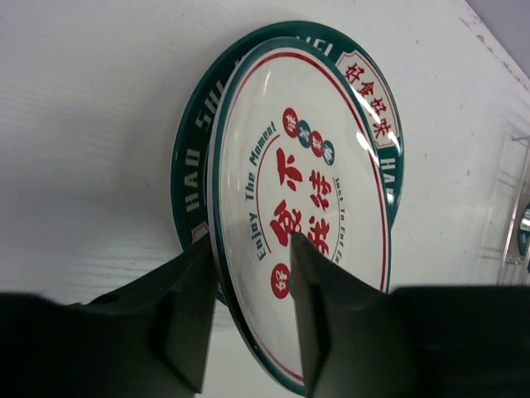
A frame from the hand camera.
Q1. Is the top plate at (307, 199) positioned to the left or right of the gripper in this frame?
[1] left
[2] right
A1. [2]

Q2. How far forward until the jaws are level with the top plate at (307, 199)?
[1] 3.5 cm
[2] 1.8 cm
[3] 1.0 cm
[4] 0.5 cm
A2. [1]

